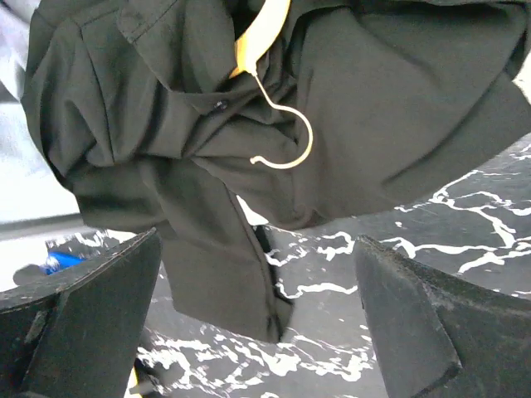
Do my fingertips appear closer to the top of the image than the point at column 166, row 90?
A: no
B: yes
A

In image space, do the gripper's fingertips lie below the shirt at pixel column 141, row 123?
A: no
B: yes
B

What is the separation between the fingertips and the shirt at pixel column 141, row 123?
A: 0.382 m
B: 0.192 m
B

